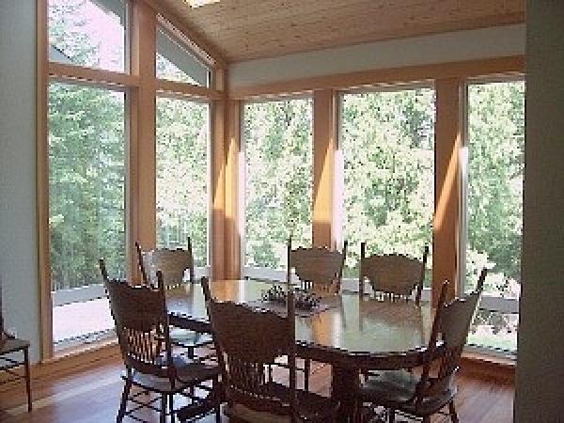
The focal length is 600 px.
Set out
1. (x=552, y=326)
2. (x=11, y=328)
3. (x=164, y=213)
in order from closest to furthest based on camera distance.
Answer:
(x=552, y=326)
(x=11, y=328)
(x=164, y=213)

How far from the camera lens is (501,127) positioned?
4613 mm

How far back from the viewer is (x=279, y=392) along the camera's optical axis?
9.12ft

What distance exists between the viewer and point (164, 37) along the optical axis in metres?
5.67

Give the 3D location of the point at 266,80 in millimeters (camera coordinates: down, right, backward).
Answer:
(-1263, -149, -5801)

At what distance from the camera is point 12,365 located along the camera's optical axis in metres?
4.20

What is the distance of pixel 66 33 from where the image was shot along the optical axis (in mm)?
4812

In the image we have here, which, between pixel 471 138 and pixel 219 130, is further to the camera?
pixel 219 130

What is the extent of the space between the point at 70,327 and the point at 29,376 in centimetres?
96

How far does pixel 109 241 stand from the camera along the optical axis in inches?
207

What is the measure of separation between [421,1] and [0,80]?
3.09 m

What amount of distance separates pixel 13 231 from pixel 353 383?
278 cm

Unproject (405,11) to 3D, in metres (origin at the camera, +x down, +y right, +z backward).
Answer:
(-1.52, 0.94, -4.57)

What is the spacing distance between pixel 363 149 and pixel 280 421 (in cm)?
317

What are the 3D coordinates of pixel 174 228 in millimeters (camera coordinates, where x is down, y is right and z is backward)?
(168, -1038, -5809)

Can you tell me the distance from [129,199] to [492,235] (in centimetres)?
307

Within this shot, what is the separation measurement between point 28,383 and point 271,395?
205 centimetres

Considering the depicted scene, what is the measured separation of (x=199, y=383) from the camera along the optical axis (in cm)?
318

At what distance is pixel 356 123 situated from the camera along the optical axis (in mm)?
5336

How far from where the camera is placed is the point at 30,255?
4.51 metres

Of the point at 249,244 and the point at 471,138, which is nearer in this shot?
the point at 471,138

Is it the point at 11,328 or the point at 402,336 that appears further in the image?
the point at 11,328

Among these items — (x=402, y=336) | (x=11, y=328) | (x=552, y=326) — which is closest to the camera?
(x=552, y=326)
